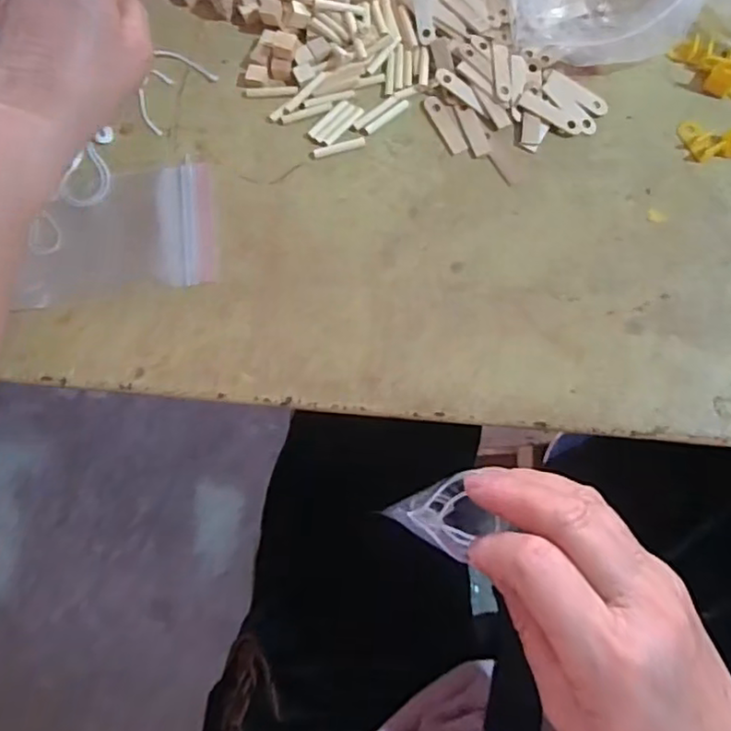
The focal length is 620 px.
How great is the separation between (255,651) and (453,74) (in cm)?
36.9

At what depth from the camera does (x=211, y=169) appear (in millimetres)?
345

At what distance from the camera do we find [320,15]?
335mm

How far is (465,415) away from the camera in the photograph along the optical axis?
0.316 m

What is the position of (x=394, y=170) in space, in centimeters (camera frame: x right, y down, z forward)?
(1.7, -11.1, 33.6)

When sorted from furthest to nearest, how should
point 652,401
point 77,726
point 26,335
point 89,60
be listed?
point 77,726, point 26,335, point 652,401, point 89,60

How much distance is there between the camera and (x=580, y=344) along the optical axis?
31.7cm

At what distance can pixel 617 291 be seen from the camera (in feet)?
1.045

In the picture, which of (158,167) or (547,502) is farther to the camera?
(158,167)

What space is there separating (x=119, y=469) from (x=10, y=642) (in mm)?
280

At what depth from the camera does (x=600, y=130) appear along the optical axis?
329 mm

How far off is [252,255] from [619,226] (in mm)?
202

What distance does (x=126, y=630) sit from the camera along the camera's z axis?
1.065 metres

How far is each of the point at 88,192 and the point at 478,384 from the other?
0.777 ft

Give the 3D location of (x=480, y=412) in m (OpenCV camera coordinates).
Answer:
(0.059, 0.020, 0.316)

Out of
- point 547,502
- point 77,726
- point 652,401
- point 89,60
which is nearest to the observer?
point 547,502

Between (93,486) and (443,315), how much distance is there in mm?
934

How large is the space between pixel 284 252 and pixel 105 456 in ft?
2.860

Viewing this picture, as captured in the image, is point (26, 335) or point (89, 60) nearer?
point (89, 60)

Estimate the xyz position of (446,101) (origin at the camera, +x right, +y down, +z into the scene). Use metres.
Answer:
(0.048, -0.154, 0.336)

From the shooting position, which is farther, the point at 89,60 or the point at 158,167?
the point at 158,167

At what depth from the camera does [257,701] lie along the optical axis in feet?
1.402

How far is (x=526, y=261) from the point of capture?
324mm
